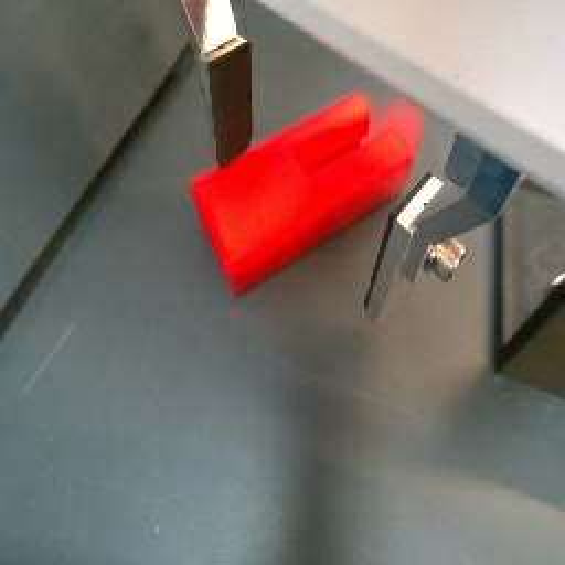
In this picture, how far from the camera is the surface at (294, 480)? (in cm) 12.7 cm
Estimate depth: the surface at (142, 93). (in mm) 212 mm
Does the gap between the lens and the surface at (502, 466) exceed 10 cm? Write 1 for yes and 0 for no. 1
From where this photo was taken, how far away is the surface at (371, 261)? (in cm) 16.6 cm
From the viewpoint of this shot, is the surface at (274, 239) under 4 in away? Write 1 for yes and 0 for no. 0
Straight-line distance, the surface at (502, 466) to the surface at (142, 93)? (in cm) 23.3 cm
